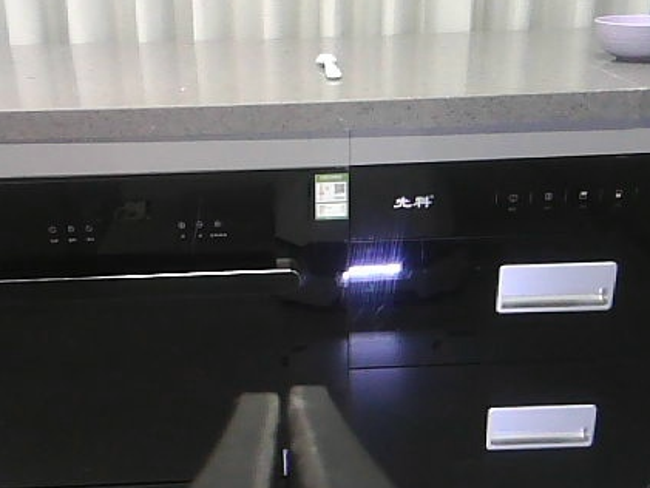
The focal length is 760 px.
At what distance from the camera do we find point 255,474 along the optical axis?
3.39 inches

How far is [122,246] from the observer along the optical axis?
98.5cm

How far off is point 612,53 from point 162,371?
2.657 ft

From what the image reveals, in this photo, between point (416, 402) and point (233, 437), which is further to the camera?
point (416, 402)

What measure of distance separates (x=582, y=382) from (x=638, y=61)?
481mm

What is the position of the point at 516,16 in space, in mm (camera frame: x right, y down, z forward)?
(380, -455, 1570)

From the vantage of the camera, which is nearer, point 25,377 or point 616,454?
point 25,377

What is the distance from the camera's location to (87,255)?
984 millimetres

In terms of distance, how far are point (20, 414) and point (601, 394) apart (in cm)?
85.3

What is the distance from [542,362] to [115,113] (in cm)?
69.8

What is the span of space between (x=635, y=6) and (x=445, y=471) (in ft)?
3.319

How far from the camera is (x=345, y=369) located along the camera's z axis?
1112mm

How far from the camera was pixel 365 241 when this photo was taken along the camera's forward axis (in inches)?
40.26

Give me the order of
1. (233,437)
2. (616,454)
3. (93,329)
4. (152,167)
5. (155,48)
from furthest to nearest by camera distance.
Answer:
(155,48)
(616,454)
(93,329)
(152,167)
(233,437)

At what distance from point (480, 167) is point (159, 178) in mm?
405

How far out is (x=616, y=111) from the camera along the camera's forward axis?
3.262ft

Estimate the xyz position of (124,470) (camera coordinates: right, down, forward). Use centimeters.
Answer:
(-30.3, 34.2, 114.4)

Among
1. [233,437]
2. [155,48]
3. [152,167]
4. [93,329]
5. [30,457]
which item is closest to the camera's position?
[233,437]

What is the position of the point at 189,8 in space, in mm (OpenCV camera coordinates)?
(-271, -469, 1519)

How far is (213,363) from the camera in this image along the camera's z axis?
1.077m

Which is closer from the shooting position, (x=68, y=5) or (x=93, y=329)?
(x=93, y=329)

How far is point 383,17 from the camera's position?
1.544 m

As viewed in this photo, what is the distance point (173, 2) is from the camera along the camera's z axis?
151.0 centimetres
